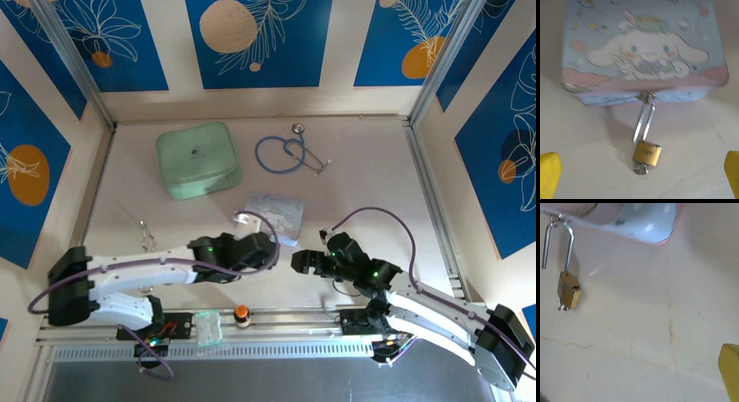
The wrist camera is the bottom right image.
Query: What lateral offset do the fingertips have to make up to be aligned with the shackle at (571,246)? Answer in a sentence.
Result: It comes to 5.5 cm to the left.
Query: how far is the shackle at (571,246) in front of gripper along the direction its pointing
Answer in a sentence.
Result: It's 11.3 cm.
